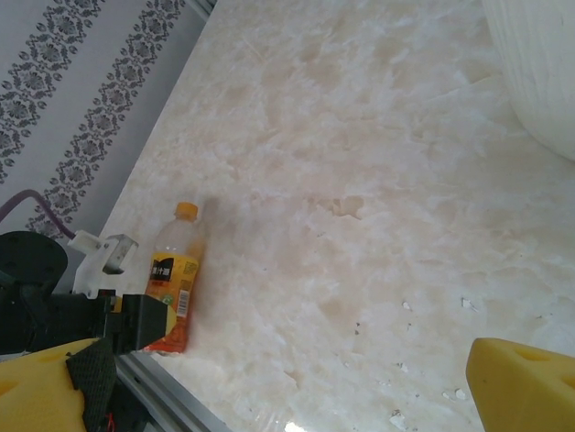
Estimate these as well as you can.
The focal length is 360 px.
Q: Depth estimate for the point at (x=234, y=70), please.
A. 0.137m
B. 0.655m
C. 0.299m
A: B. 0.655m
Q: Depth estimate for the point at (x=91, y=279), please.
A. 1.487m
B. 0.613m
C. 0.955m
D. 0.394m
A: D. 0.394m
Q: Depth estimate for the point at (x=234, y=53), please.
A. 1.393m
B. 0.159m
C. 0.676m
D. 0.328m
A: C. 0.676m
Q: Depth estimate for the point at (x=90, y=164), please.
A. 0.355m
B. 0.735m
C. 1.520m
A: B. 0.735m
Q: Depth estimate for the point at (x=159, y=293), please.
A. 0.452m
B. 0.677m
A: A. 0.452m
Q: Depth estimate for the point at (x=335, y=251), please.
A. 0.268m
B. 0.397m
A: B. 0.397m
